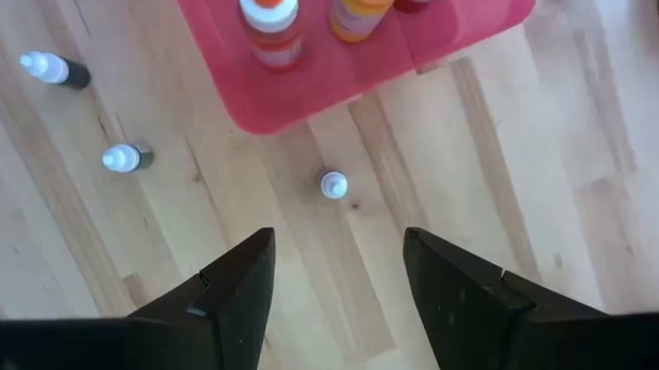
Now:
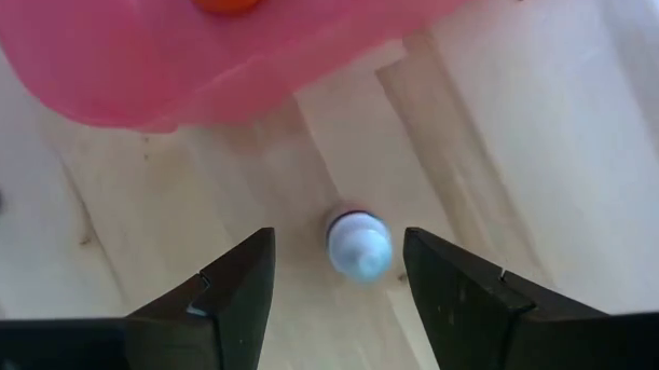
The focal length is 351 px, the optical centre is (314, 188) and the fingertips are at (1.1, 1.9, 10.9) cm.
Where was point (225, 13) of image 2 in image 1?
[279, 72]
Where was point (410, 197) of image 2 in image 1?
[359, 166]
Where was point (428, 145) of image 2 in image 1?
[370, 142]
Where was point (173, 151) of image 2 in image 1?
[245, 137]
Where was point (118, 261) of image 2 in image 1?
[213, 190]
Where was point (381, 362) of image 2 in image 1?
[341, 249]
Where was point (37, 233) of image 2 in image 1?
[171, 174]
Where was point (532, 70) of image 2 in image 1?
[423, 109]
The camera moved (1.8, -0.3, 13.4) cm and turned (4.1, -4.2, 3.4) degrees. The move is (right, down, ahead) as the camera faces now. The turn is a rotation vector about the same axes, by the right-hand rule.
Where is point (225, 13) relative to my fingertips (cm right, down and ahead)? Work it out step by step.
Match in image 1: (279, 72)
Lens distortion: small
Without the rotation = (279, 72) rotated by (-4.1, 4.2, -3.4) degrees = (299, 101)
Shift in y = 101 - 13 = 88 px
Pixels from centre = 101 - 188 = -87 px
Depth = (focal length · move down - pixels from centre · move ahead) / shift = (351 · (-0.3) - (-87) · 13.4) / 88 = (-105.3 - (-1165.8)) / 88 = 1060.5 / 88 = 12.1 cm
Right of the camera = (x - centre x) · depth / focal length = (225 - 314) · 12.1 / 351 = -3.1 cm
Down from the camera = (y - centre y) · depth / focal length = (13 - 188) · 12.1 / 351 = -6.0 cm
Offset = (right, down, depth) - fingertips = (-3.1, -6.0, 12.1) - (1.1, 1.9, 10.9) = (-4.2, -7.9, 1.2) cm
Between the fingers? no
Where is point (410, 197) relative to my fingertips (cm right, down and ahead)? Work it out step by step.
Match in image 1: (359, 166)
Lens distortion: small
Without the rotation = (359, 166) rotated by (-4.1, 4.2, -3.4) degrees = (385, 188)
Shift in x = 385 - 410 = -25 px
Pixels from centre = 385 - 314 = 71 px
Depth = (focal length · move right - pixels from centre · move ahead) / shift = (351 · 1.8 - 71 · 13.4) / (-25) = (631.8 - 951.4) / (-25) = -319.6 / (-25) = 12.8 cm
Right of the camera = (x - centre x) · depth / focal length = (410 - 314) · 12.8 / 351 = 3.5 cm
Down from the camera = (y - centre y) · depth / focal length = (197 - 188) · 12.8 / 351 = 0.3 cm
Offset = (right, down, depth) - fingertips = (3.5, 0.3, 12.8) - (1.1, 1.9, 10.9) = (2.4, -1.6, 1.9) cm
Between the fingers? no
